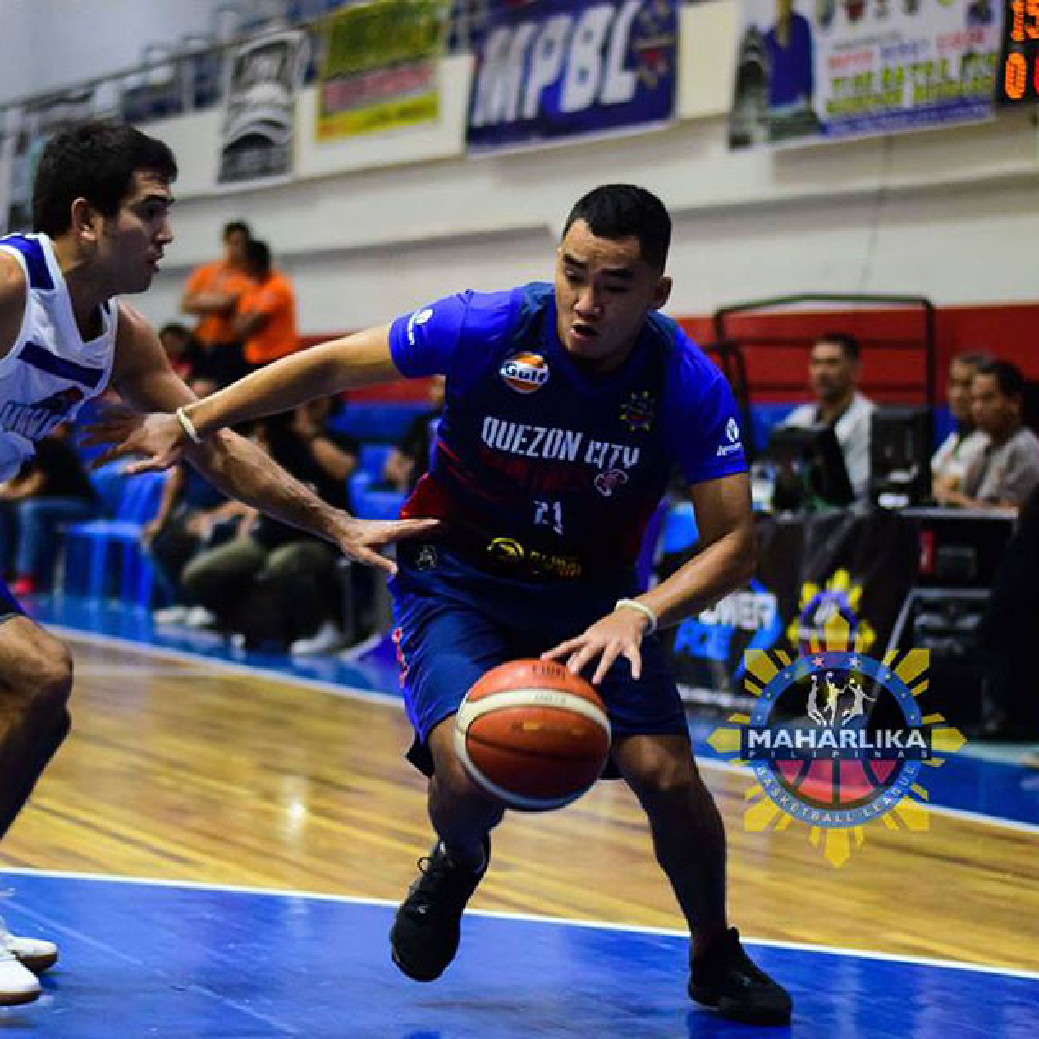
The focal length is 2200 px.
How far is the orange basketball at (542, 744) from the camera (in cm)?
400.8
